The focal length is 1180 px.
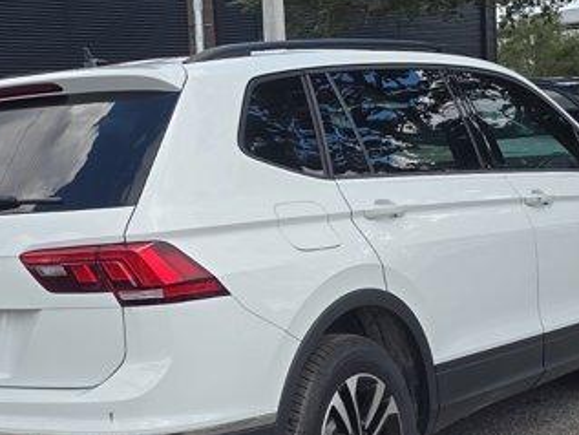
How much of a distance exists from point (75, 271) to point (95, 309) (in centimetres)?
13

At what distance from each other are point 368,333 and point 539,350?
44.1 inches

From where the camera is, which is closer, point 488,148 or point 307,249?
point 307,249

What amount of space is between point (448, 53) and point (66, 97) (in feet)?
6.44

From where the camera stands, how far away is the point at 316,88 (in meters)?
4.51

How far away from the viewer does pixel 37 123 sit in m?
4.09

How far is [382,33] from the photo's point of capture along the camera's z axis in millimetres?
30577

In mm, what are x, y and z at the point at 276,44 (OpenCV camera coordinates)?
(-51, -672, 4643)

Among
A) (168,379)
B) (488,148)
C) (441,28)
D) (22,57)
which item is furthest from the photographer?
(441,28)

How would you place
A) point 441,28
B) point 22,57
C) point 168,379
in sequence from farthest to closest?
1. point 441,28
2. point 22,57
3. point 168,379

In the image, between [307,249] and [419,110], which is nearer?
[307,249]

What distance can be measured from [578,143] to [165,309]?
3118 mm

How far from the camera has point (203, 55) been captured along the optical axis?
168 inches

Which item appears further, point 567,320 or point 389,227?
point 567,320

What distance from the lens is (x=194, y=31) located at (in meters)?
18.4

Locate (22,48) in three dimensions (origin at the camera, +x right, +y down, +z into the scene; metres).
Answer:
(-5.05, -3.19, 22.34)

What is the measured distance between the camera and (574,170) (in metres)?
5.84

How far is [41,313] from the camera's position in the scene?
3631 millimetres

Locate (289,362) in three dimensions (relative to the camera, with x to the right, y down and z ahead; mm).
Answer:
(0, 480, 3878)

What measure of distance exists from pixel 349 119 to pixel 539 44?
226ft

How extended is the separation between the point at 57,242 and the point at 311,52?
1475 millimetres

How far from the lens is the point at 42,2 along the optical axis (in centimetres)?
2266

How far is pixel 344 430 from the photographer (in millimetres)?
4145
